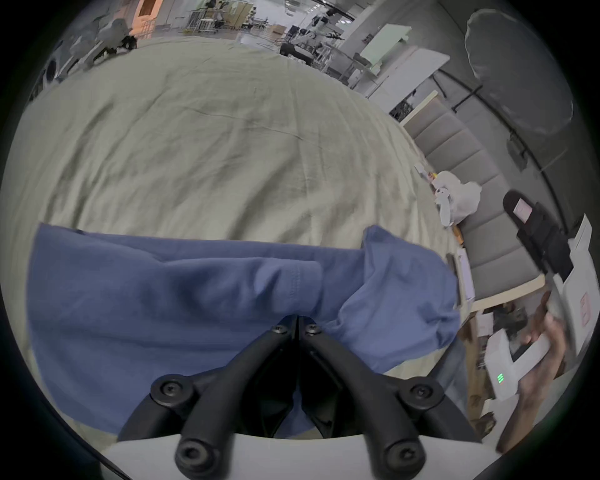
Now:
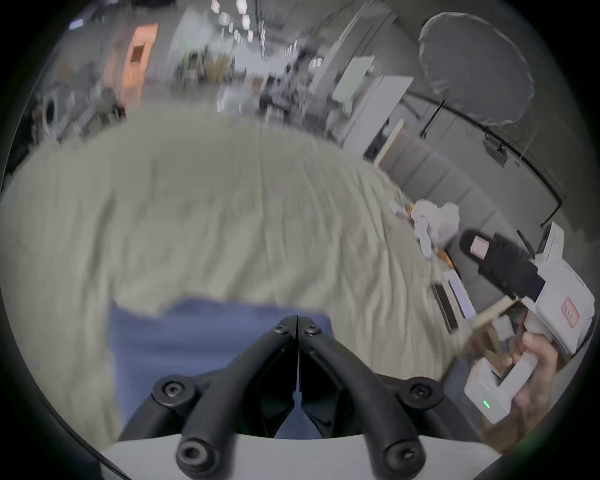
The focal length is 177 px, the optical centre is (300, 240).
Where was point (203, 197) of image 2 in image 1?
[228, 101]
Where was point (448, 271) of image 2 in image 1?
[459, 248]
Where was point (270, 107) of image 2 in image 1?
[291, 55]
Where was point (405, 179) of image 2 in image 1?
[428, 148]
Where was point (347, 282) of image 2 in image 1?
[385, 222]
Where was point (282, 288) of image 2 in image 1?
[321, 210]
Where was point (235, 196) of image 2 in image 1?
[265, 107]
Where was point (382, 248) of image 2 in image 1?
[413, 200]
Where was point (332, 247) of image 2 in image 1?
[369, 182]
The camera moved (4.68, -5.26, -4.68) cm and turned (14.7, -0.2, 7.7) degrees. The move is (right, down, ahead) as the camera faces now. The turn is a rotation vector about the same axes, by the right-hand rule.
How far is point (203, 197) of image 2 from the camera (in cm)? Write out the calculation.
Match in image 1: (228, 101)
Lens distortion: too large to triangulate
Estimated depth ≈ 28.0 cm
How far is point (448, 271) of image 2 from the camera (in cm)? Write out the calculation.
Match in image 1: (459, 248)
Lens distortion: too large to triangulate
Estimated depth ≈ 56.1 cm
